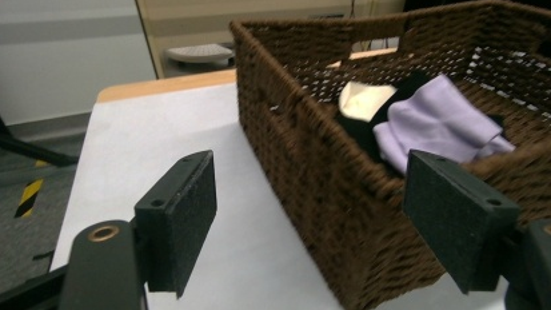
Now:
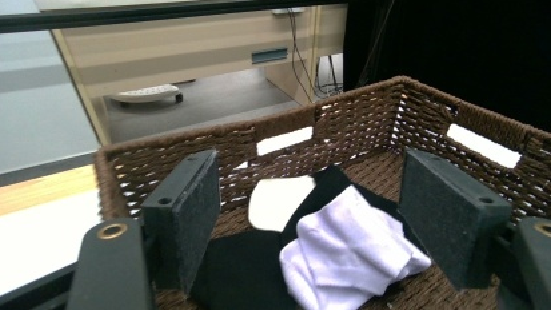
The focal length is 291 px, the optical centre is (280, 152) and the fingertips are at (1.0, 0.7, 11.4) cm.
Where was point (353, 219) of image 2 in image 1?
[447, 98]
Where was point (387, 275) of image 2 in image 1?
[475, 146]
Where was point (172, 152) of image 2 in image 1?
[285, 37]
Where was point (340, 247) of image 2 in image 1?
[432, 123]
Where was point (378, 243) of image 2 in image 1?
[471, 116]
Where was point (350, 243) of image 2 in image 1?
[442, 118]
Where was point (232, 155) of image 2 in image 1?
[330, 52]
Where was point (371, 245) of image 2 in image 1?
[464, 118]
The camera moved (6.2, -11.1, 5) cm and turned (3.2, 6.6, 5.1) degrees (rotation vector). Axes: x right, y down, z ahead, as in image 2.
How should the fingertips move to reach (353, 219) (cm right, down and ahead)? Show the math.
In image 1: (447, 98)
Lens distortion: small
With the camera's turn undone = (447, 98) rotated by (-3.2, -6.6, -5.1) degrees = (399, 105)
Disparity in y = 105 - 219 = -114 px
Pixels from centre = 105 - 152 = -47 px
Depth = (focal length * move down - pixels from centre * move ahead) / disparity = (291 * (-11.1) - (-47) * 5) / (-114) = (-3230.1 - (-235)) / (-114) = -2995.1 / (-114) = 26.3 cm
Right of the camera = (x - centre x) * depth / focal length = (353 - 280) * 26.3 / 291 = 6.6 cm
Down from the camera = (y - centre y) * depth / focal length = (219 - 152) * 26.3 / 291 = 6.1 cm
Offset = (right, down, depth) - fingertips = (6.6, 6.1, 26.3) - (1.0, 0.7, 11.4) = (5.6, 5.4, 14.9) cm
Between the fingers? no
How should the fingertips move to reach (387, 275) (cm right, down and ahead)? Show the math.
In image 1: (475, 146)
Lens distortion: small
With the camera's turn undone = (475, 146) rotated by (-3.2, -6.6, -5.1) degrees = (429, 147)
Disparity in y = 147 - 275 = -128 px
Pixels from centre = 147 - 152 = -5 px
Depth = (focal length * move down - pixels from centre * move ahead) / disparity = (291 * (-11.1) - (-5) * 5) / (-128) = (-3230.1 - (-25)) / (-128) = -3205.1 / (-128) = 25.0 cm
Right of the camera ≈ 9.3 cm
Down from the camera ≈ 10.7 cm
Offset = (right, down, depth) - fingertips = (9.3, 10.7, 25.0) - (1.0, 0.7, 11.4) = (8.3, 10.0, 13.6) cm
Between the fingers? no
